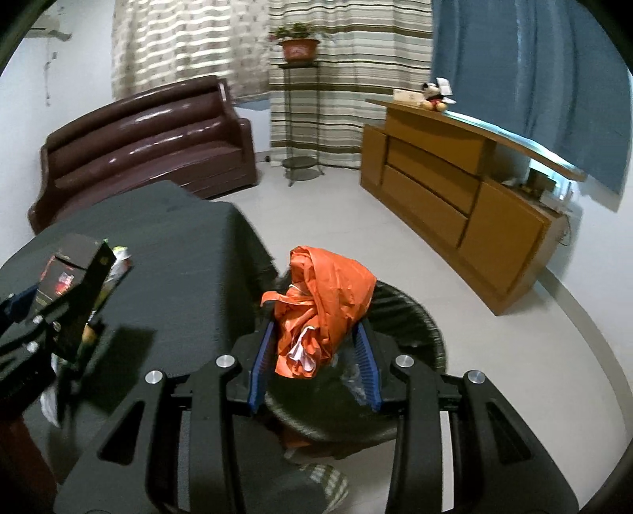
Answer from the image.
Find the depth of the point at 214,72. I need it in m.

I'd estimate 1.490 m.

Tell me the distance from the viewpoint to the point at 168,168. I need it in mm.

It's about 1324 mm away.

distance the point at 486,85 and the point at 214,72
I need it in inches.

Looks like 79.0 in.

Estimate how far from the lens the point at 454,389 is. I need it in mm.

It's about 62 mm away.

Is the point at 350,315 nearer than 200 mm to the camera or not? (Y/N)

Y

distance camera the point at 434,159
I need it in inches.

Looks like 36.2 in.

